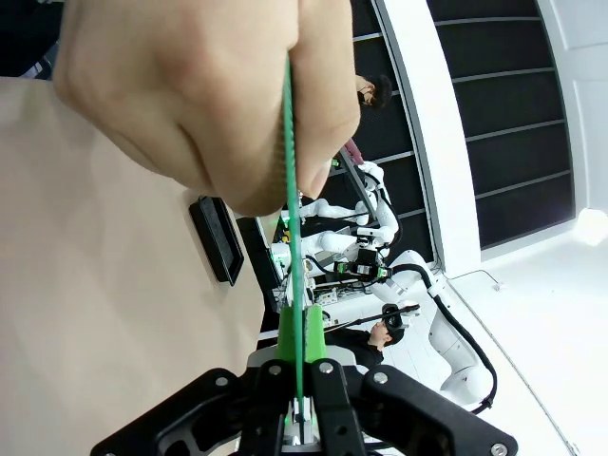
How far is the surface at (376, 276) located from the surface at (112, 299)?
70.6cm
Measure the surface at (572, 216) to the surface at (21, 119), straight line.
668.2cm
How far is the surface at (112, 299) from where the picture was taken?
33.2cm
